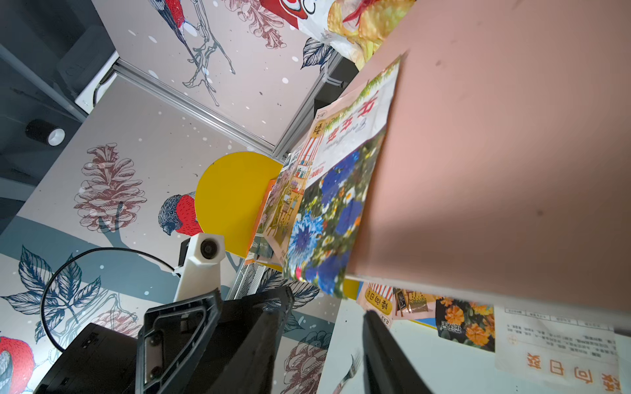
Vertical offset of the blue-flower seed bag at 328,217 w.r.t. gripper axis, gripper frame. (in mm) up 12
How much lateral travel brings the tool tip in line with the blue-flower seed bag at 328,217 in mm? right 6
